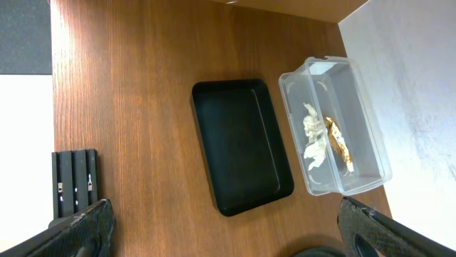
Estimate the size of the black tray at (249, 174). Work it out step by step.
True size ≈ 27.9 cm
Edge pixels: (223, 81), (257, 205)
Size in pixels = √((257 - 223)² + (205 - 81)²) = 129 px
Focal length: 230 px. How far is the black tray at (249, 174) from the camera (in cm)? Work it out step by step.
Depth = focal length · true size / size in pixels = 230 · 27.9 / 129 = 49.7 cm
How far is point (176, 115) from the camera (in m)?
0.472
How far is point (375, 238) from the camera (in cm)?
7.3
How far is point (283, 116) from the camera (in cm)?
58.7
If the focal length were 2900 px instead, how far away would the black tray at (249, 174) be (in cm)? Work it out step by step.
Depth = focal length · true size / size in pixels = 2900 · 27.9 / 129 = 627.2 cm
